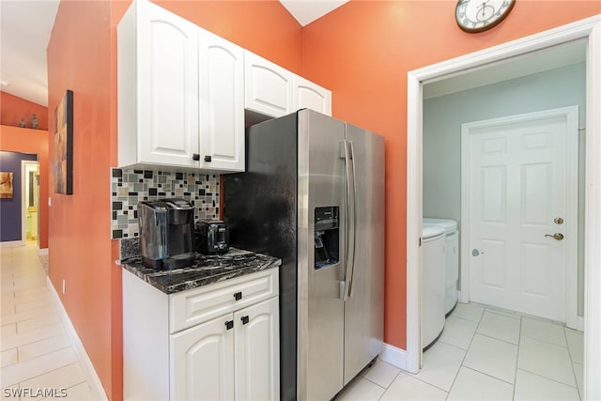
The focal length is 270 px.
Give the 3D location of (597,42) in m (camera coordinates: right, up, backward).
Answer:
(1.53, 0.81, -1.37)

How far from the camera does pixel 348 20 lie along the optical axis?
238 cm

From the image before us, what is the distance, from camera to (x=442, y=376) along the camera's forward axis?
6.32 feet

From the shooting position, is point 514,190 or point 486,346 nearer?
point 486,346

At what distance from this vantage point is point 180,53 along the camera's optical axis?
4.70ft

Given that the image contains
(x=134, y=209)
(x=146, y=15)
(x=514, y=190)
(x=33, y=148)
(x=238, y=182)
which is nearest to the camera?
(x=146, y=15)

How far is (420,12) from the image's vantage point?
1959 mm

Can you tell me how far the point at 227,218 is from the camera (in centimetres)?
195

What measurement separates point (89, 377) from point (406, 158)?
2740mm

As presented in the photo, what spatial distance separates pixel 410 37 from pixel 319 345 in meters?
2.24

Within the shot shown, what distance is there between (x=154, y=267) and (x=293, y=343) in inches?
33.5

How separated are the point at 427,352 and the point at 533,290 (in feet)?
5.40

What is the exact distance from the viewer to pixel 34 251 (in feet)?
18.8

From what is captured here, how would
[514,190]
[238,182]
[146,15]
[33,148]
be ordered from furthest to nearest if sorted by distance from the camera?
[33,148], [514,190], [238,182], [146,15]

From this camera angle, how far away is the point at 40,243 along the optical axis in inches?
218

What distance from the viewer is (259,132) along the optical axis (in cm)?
170

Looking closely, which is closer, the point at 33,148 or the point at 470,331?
the point at 470,331

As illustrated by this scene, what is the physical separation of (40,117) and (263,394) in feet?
24.7

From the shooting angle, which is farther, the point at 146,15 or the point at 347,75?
the point at 347,75

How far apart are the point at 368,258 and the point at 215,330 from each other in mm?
1113

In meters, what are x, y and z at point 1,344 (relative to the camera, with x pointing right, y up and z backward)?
(-2.56, -1.23, -2.27)

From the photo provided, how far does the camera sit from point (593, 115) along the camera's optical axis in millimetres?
1388

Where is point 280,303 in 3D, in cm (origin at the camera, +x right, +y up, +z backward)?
(-12, -61, -157)
